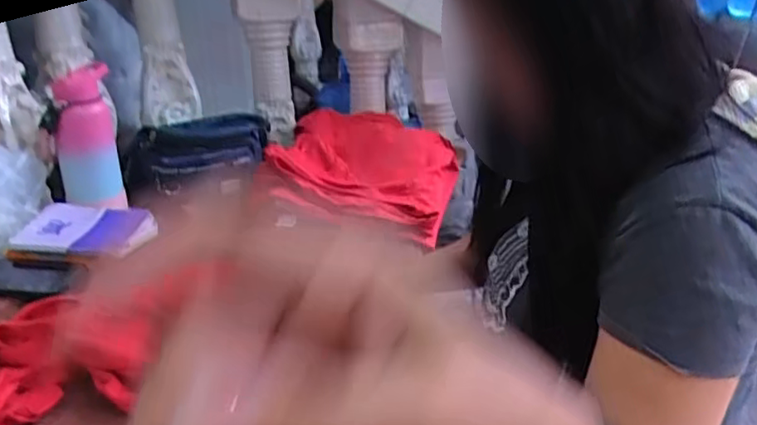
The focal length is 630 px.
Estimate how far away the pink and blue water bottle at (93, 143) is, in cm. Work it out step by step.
Edges: (77, 69), (97, 207)
Physical size: about 23.1 cm
Size in pixels = sqrt((97 - 77)^2 + (207 - 69)^2) = 139 px
Depth = focal length * physical size / size in pixels = 630 * 23.1 / 139 = 104.7 cm
